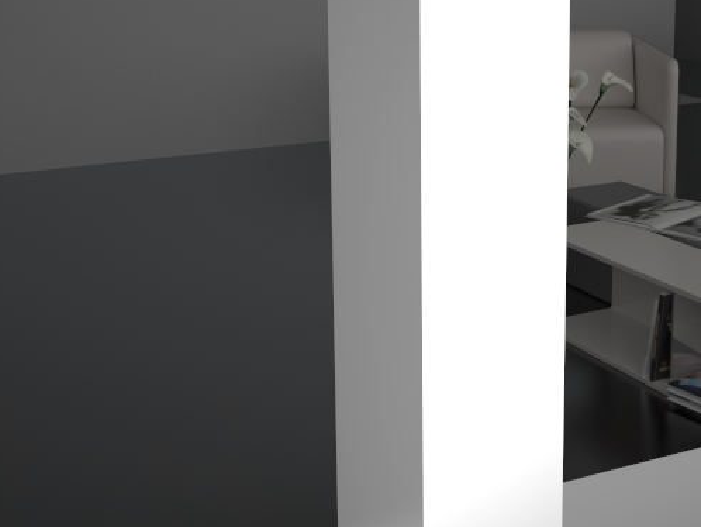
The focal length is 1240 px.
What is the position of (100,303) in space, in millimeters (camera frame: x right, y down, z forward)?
(-832, 127, 4245)

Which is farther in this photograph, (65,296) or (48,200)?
(48,200)

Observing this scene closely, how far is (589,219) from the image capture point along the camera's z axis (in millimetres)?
4128

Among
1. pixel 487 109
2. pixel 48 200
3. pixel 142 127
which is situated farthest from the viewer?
pixel 142 127

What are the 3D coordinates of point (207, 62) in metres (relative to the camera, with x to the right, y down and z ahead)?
(-0.74, -1.04, 6.39)

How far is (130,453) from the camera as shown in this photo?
124 inches

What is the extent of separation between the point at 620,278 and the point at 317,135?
306 centimetres

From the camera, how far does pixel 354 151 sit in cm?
64

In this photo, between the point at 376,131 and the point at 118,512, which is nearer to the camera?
the point at 376,131

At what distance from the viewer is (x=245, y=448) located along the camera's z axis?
316cm

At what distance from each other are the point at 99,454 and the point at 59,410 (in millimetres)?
312

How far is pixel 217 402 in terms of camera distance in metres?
3.44

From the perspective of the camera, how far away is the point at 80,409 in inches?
135

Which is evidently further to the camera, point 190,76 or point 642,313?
point 190,76

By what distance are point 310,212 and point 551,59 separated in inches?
187

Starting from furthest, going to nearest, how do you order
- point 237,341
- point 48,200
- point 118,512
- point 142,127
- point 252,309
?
point 142,127, point 48,200, point 252,309, point 237,341, point 118,512

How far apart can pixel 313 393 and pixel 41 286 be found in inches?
55.0

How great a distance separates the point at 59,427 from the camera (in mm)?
3312

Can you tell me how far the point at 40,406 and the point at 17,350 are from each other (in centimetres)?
46

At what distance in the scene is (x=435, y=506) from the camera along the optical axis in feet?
2.04

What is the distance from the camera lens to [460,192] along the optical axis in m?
0.58

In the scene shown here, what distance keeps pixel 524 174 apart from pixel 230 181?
5.36m

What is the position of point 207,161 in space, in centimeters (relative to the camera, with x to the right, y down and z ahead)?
(-72, -52, 633)
